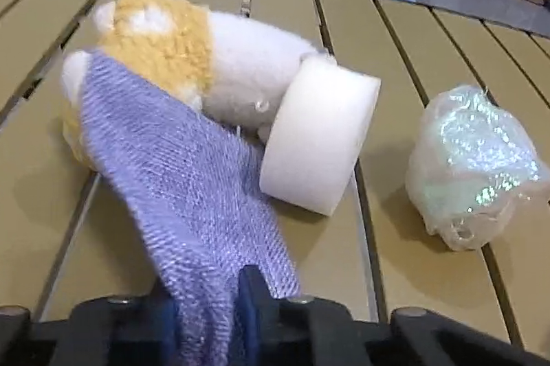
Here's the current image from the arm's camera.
In this wrist-camera shot, is the white roll at 319,131 to the right or the left of the purple knit cloth at 208,239? Answer: Right
In image coordinates, must the purple knit cloth at 208,239 move up or down to reach the white roll at 319,131? Answer: Up
